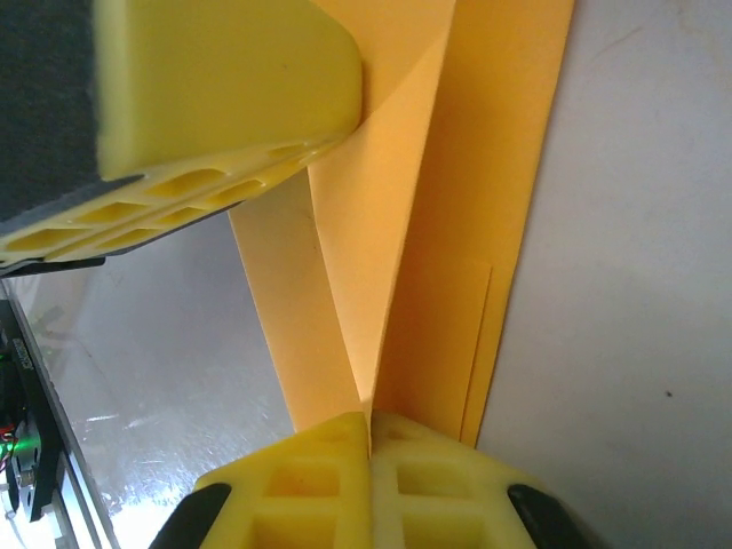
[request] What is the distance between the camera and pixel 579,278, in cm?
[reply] Pixel 579,278 sits about 7.1 cm away.
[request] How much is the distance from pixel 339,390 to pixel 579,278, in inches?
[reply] Around 2.4 in, point to point.
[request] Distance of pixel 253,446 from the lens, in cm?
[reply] The depth is 13.3 cm.
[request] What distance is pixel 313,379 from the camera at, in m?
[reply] I'd estimate 0.112 m.
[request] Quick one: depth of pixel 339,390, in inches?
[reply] Close to 4.2 in.
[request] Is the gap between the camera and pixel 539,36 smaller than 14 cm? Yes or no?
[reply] Yes
